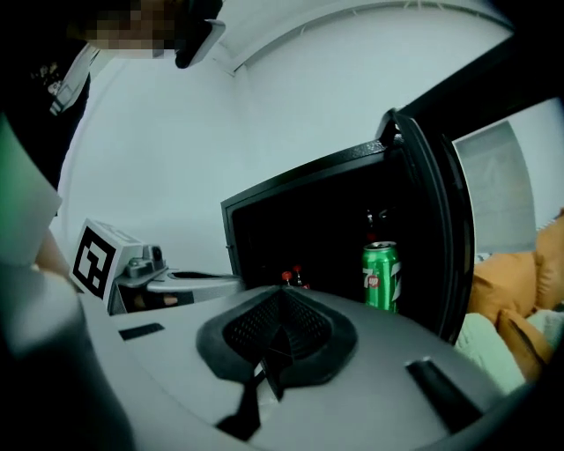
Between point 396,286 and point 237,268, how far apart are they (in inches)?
12.62

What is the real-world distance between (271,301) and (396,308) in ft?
0.731

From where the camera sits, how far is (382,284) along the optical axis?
0.164 meters

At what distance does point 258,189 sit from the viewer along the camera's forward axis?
0.885 ft

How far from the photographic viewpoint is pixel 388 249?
172 mm

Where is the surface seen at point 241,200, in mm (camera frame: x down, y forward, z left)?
(-55, 294, 93)

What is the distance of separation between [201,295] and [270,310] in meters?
0.100

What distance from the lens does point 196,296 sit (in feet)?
0.424

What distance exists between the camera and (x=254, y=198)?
0.275 m

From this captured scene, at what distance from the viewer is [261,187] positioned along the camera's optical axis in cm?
26.6

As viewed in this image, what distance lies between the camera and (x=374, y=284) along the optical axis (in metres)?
0.172

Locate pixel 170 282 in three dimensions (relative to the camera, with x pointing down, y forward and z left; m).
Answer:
(0.071, 0.126, 0.137)

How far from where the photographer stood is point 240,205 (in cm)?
29.6

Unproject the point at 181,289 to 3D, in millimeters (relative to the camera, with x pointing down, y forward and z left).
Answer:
(73, 120, 114)

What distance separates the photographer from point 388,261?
165 mm
